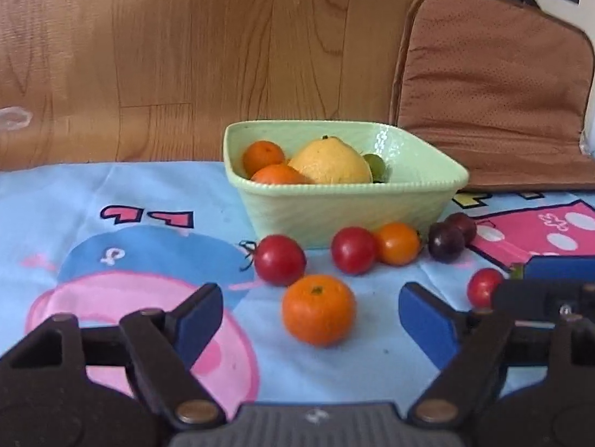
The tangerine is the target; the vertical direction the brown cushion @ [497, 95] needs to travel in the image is down.
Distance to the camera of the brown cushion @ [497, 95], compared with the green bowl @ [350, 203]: farther.
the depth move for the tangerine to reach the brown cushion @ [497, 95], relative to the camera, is farther
